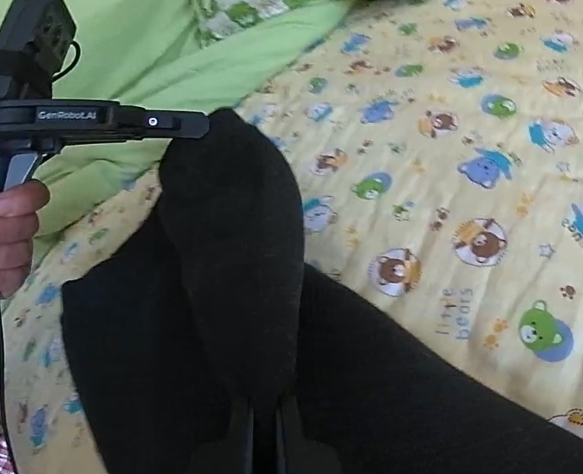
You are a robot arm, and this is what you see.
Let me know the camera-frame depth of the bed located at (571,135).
22.2 centimeters

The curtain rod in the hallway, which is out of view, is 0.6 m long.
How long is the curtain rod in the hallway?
0.6 m

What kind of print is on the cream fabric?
Colourful cartoon animals

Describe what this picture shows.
A gripper labelled GenRobot.AI is holding up part of a black garment that lies on a cream fabric printed with cartoon animals, with a hand visible at the left edge.

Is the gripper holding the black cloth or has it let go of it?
Holding it

